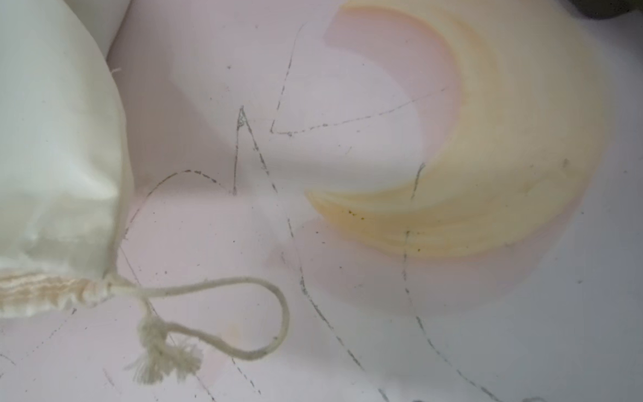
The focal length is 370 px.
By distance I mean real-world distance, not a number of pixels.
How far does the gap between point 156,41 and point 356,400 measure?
23.6cm

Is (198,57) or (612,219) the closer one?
(612,219)

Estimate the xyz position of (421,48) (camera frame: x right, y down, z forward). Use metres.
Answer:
(0.051, -0.076, 0.216)

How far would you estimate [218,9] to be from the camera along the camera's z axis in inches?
9.43

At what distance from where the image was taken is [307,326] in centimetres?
18.1

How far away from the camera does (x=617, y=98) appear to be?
0.199 m

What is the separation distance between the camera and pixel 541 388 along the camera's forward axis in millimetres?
168

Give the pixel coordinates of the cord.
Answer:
(238,296)

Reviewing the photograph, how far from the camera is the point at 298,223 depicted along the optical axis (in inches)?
7.68

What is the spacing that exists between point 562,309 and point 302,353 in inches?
4.36

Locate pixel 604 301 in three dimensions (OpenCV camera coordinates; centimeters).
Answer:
(11.2, 3.9, 17.6)

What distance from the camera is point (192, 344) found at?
0.597 feet

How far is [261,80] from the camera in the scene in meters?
0.221

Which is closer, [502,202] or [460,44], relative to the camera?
[502,202]

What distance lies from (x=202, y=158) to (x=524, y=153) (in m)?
0.164

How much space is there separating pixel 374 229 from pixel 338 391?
7.4 centimetres

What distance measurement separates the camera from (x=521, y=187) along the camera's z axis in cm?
19.1
